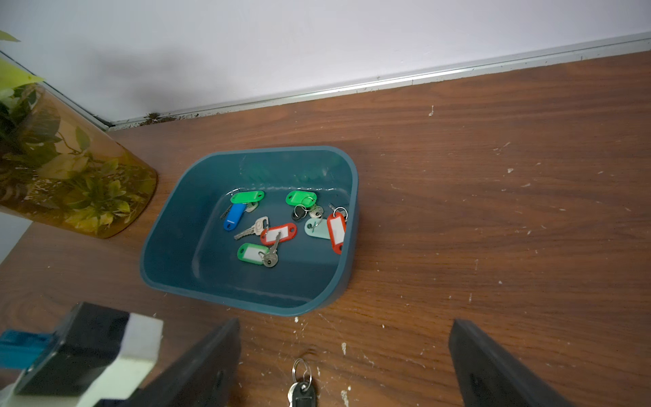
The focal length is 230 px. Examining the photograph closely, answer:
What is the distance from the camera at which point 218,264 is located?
313 mm

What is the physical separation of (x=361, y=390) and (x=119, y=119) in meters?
0.816

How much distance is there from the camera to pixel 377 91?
398 millimetres

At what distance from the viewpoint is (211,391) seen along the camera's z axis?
0.078m

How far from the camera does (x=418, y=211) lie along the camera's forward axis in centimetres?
26.7

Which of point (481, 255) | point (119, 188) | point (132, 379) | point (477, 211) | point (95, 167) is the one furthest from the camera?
point (119, 188)

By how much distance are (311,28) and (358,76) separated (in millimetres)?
100

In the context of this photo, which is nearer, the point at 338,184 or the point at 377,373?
the point at 377,373

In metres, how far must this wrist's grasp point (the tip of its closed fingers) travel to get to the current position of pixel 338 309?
0.156

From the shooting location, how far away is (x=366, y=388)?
0.205 m

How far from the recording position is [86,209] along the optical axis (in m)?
0.361

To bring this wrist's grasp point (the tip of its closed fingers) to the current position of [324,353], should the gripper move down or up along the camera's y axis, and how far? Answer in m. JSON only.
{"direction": "down", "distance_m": 0.088}

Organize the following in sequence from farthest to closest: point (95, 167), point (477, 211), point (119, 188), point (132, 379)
point (119, 188) → point (95, 167) → point (477, 211) → point (132, 379)

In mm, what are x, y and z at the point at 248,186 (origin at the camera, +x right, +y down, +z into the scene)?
(-131, -25, 351)

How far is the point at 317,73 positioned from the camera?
40.7cm

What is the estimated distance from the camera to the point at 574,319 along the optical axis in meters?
0.188

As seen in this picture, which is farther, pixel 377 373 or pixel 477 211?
pixel 477 211

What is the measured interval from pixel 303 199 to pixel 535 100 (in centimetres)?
32.8

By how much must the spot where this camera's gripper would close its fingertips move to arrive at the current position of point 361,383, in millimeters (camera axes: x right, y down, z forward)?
(25, 102, 112)

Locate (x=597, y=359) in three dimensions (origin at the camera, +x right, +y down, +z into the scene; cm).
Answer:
(20.2, 11.2, 17.4)

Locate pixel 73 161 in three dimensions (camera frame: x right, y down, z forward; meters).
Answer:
(-0.377, -0.057, 0.330)

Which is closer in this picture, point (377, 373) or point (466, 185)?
point (377, 373)

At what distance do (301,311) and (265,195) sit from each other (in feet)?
0.662

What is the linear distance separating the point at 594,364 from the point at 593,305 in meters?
0.042

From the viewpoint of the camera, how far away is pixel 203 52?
40.9 centimetres

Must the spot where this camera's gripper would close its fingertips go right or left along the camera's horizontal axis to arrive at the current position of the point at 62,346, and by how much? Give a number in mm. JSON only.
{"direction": "left", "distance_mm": 130}

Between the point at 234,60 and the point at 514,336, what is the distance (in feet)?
1.735
